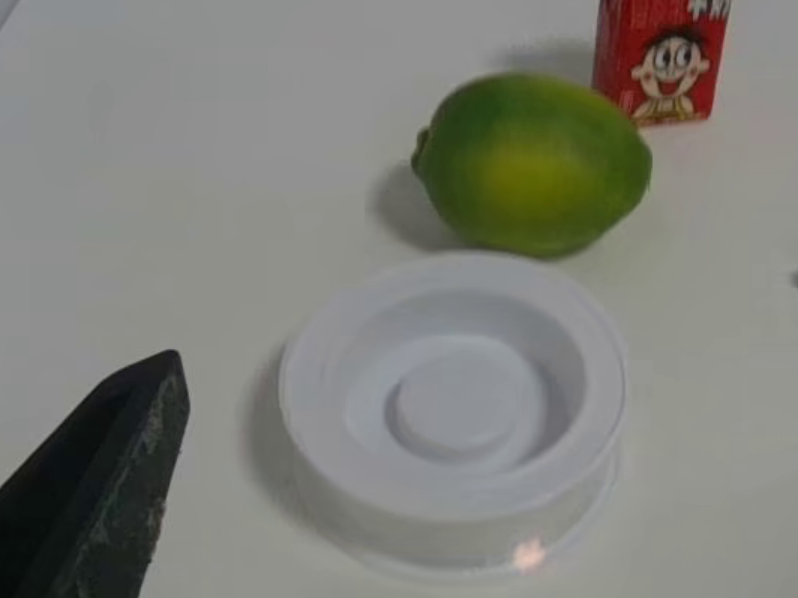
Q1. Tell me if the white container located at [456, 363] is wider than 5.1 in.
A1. no

